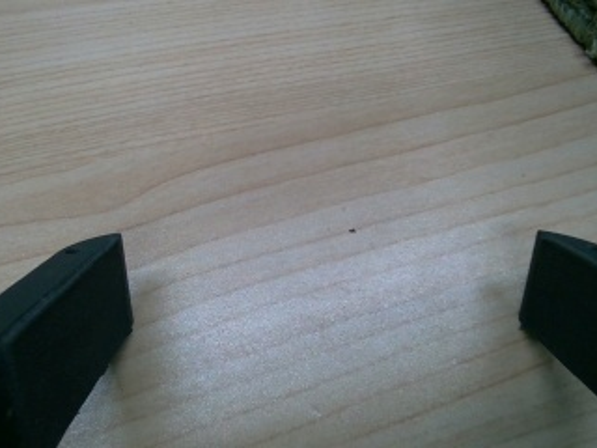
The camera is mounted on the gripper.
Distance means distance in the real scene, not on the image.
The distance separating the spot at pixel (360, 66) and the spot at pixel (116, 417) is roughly 12.5cm.
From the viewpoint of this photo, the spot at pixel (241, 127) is 12.5cm away.
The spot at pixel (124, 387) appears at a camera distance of 9.4cm.
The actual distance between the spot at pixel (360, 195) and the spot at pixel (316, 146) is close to 2.1cm.
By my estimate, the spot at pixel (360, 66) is 13.8cm from the camera.
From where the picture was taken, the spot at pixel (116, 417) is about 9.1cm away.
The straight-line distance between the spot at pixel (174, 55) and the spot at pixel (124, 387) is 10.6cm.
